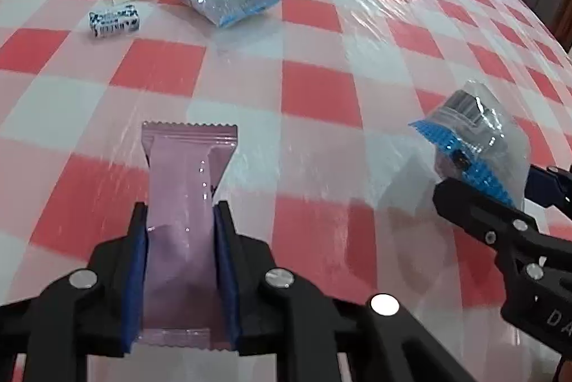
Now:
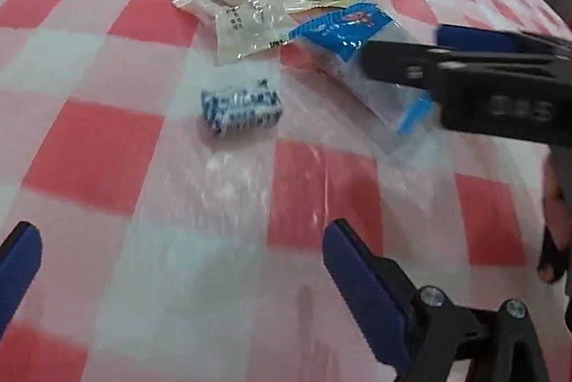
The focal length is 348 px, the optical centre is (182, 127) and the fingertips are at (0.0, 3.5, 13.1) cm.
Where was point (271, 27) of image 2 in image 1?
out of view
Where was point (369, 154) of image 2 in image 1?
[203, 45]
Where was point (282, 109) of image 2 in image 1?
[138, 19]
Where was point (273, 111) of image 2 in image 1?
[131, 19]
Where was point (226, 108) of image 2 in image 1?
[101, 19]
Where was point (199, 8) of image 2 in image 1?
out of view
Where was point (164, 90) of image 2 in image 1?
[75, 19]
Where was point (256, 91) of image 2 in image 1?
[122, 10]
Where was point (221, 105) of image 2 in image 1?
[98, 18]
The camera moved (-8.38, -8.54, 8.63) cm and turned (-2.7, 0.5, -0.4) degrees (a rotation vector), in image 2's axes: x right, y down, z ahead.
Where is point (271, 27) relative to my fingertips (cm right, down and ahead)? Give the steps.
Match in image 1: out of view, so can't triangulate
Estimated depth: about 20.4 cm
Right of the camera: about 5.5 cm
Down from the camera: about -6.2 cm
Offset = (right, down, depth) - fingertips = (5.5, -6.2, 20.4) - (0.0, 3.5, 13.1) = (5.5, -9.7, 7.3) cm
Between the fingers? no
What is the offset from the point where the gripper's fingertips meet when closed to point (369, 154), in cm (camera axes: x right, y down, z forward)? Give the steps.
Match in image 1: (203, 45)
Lens distortion: too large to triangulate
Estimated depth: about 16.1 cm
Right of the camera: about 9.7 cm
Down from the camera: about 1.4 cm
Offset = (right, down, depth) - fingertips = (9.7, 1.4, 16.1) - (0.0, 3.5, 13.1) = (9.7, -2.1, 3.0) cm
Between the fingers? no
